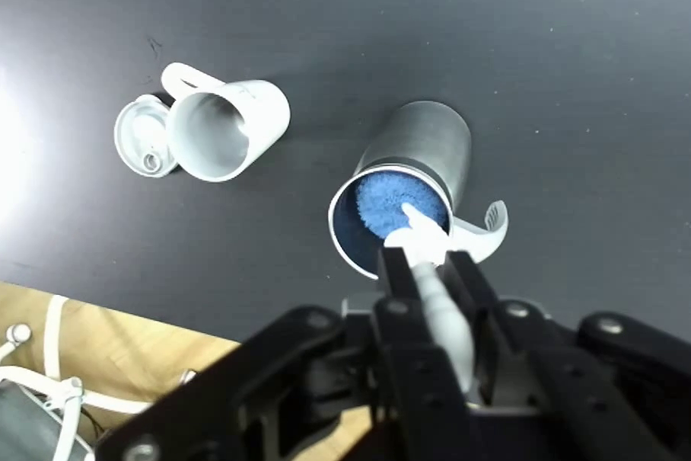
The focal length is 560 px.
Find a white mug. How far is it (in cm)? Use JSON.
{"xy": [203, 129], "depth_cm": 54.8}
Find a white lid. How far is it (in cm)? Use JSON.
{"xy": [138, 127], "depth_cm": 64.8}
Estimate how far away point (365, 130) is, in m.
0.591
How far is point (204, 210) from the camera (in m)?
0.679
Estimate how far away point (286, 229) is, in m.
0.660
